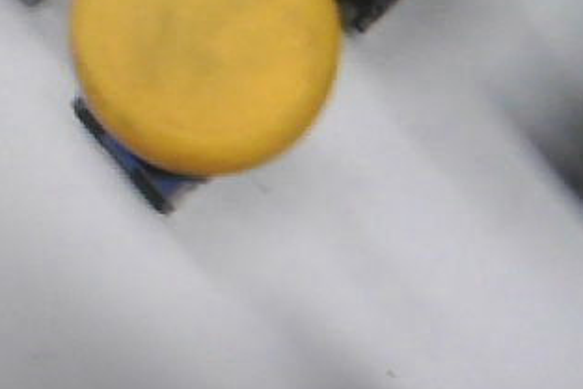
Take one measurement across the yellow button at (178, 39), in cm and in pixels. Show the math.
Physical size ≈ 3.7 cm
Edges: (76, 60), (335, 9)
Size in the image = sqrt((335 - 76)^2 + (60 - 9)^2) = 264 px
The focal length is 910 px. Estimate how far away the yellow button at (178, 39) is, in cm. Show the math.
Depth = focal length * physical size / size in the image = 910 * 3.7 / 264 = 12.8 cm
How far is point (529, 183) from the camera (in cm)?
20.6
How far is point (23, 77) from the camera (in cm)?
19.5
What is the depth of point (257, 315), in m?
0.201
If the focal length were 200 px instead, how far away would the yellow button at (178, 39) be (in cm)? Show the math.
Depth = focal length * physical size / size in the image = 200 * 3.7 / 264 = 2.8 cm
